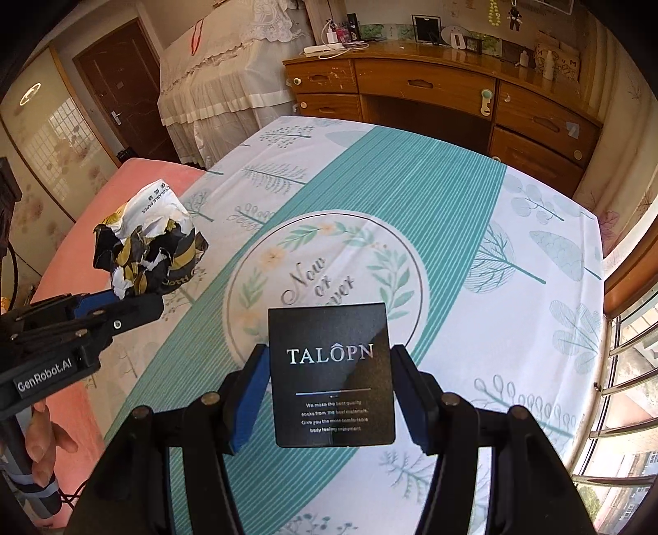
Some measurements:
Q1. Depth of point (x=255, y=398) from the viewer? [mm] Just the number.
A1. 85

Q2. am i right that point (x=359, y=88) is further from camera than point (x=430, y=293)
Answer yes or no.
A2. yes

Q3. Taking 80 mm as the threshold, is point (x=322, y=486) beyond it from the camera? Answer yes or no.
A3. yes

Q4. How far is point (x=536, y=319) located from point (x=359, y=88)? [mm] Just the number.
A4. 910

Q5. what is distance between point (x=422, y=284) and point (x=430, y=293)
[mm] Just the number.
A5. 11

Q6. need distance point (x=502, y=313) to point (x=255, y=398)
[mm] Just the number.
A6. 206

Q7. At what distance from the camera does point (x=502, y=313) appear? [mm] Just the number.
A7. 184

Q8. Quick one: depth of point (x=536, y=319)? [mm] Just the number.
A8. 171

